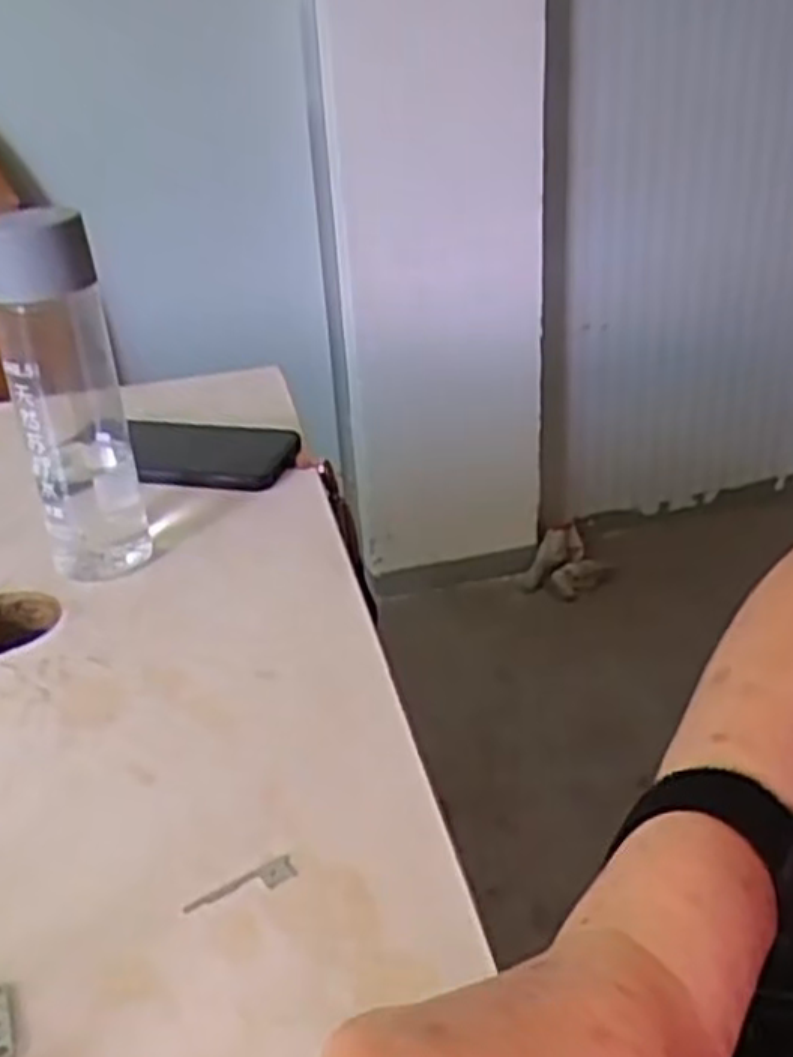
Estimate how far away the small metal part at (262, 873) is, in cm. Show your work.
Edges: (183, 913), (291, 857)
Physical size ~ 4.7 cm
Size in the image = sqrt((291 - 183)**2 + (913 - 857)**2) = 122 px
Focal length ~ 1040 px
Depth = focal length * physical size / size in the image = 1040 * 4.7 / 122 = 40.1 cm
